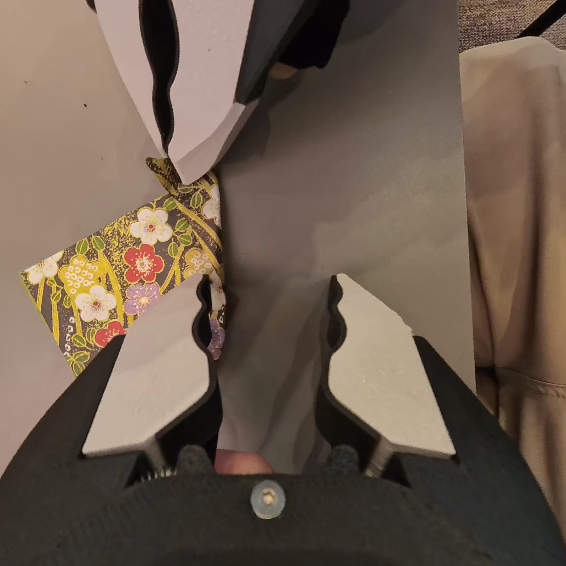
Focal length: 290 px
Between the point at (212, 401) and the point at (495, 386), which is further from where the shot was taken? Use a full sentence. Between the point at (495, 386) and the point at (212, 401), the object deeper in the scene is the point at (495, 386).
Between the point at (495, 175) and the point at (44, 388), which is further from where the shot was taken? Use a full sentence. Between the point at (44, 388) and the point at (495, 175), the object deeper in the scene is the point at (495, 175).
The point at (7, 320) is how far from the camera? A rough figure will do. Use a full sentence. Judging by eye, the point at (7, 320) is 5 inches from the camera.
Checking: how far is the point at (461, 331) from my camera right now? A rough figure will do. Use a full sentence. Looking through the camera, the point at (461, 331) is about 6 inches away.
